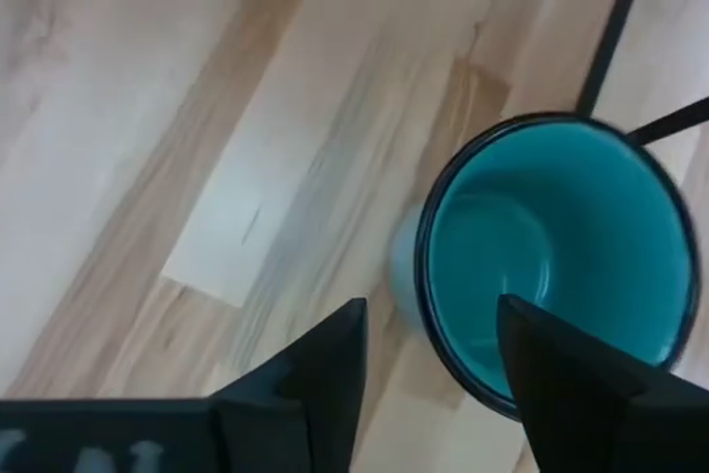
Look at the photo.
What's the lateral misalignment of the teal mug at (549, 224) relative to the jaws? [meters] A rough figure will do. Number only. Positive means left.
-0.07
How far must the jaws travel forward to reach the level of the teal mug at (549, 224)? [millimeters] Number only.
123
